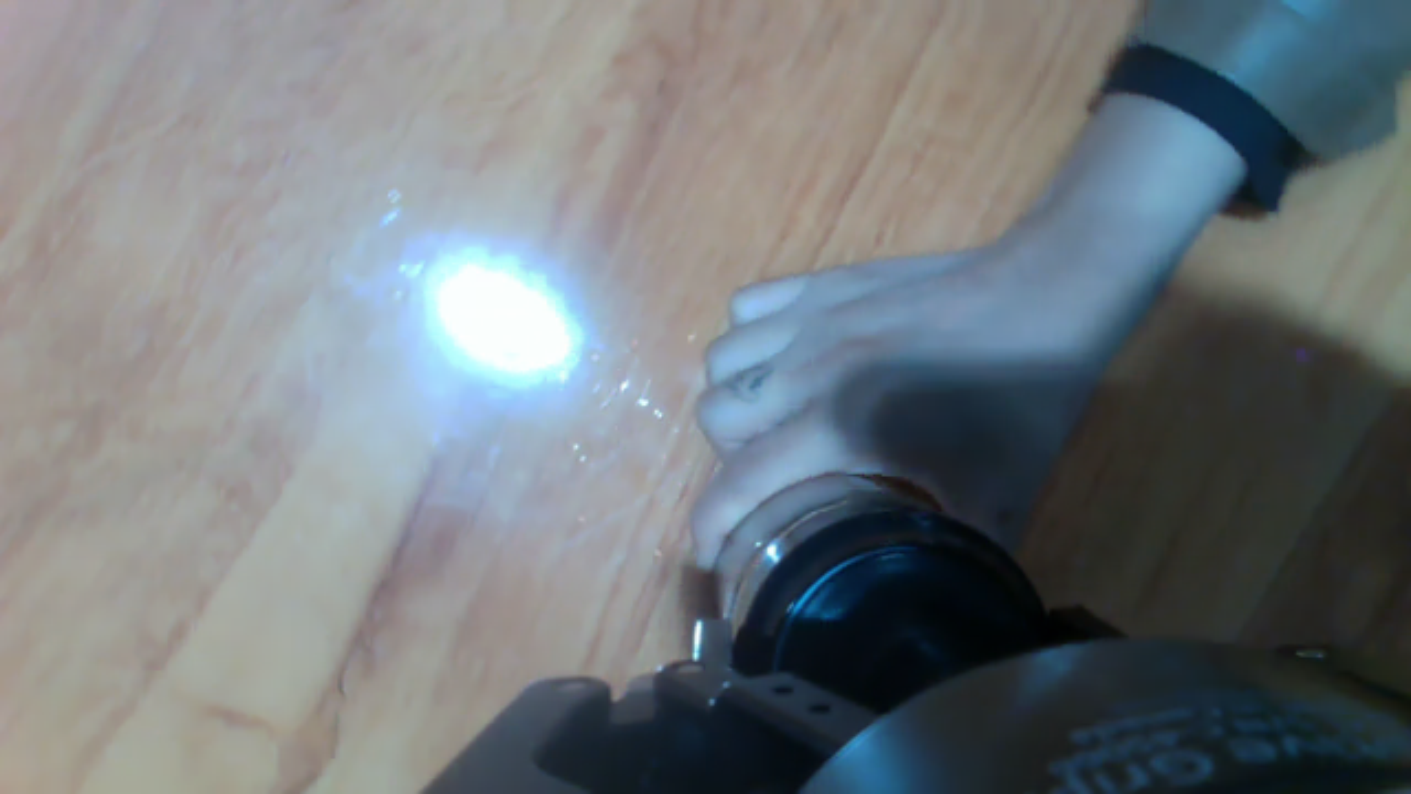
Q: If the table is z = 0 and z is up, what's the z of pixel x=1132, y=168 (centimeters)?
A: Its height is 4.4 cm.
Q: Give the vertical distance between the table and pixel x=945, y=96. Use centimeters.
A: Its height is 0.0 cm.
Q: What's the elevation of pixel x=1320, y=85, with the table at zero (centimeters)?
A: It's 5.8 cm up.
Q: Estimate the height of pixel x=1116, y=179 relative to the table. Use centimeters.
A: It's 4.3 cm up.
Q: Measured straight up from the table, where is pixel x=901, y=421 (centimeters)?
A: It's 4.4 cm up.
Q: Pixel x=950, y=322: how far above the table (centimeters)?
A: It's 3.8 cm up.
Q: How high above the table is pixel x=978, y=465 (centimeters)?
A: It's 4.3 cm up.
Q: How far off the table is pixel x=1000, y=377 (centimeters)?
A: Its height is 4.4 cm.
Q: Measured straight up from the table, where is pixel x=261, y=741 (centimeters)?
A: It's 0.0 cm up.
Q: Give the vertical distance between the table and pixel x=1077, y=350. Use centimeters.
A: Its height is 4.5 cm.
